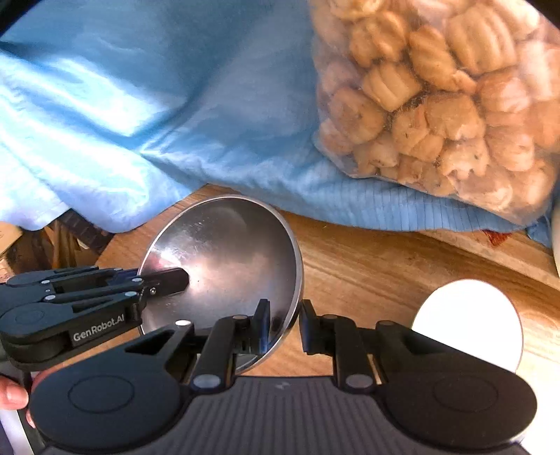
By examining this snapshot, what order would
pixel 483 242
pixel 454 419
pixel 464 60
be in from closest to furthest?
pixel 454 419 → pixel 464 60 → pixel 483 242

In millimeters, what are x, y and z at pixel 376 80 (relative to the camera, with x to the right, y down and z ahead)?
(43, -75, 97)

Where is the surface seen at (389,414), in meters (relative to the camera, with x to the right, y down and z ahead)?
(0.023, 0.036, 0.043)

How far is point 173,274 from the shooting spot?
0.16 metres

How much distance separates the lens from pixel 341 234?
23.3 centimetres

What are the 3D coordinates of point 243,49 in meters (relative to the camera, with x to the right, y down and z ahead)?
(-0.037, -0.184, 0.195)

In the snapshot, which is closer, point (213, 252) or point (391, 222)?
point (391, 222)

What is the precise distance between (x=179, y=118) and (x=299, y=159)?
0.18 m

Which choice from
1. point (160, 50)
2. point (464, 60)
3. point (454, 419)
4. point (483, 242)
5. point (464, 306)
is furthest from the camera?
point (160, 50)

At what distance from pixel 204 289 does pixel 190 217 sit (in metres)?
0.05

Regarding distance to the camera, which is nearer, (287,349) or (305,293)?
(287,349)

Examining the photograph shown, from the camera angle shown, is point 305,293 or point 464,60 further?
point 305,293

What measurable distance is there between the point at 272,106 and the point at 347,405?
23.8cm

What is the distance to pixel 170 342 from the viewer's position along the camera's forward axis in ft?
0.23

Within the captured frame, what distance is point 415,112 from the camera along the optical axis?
0.10m

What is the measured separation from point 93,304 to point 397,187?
7.44 inches

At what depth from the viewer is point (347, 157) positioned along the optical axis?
15.6 centimetres

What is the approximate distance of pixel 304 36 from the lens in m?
0.16

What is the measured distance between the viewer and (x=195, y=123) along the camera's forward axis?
263 mm

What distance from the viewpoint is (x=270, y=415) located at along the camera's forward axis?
0.04 metres

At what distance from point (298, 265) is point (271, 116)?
15.8 cm

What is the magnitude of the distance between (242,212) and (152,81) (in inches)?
7.78

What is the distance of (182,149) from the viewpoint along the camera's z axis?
10.35 inches
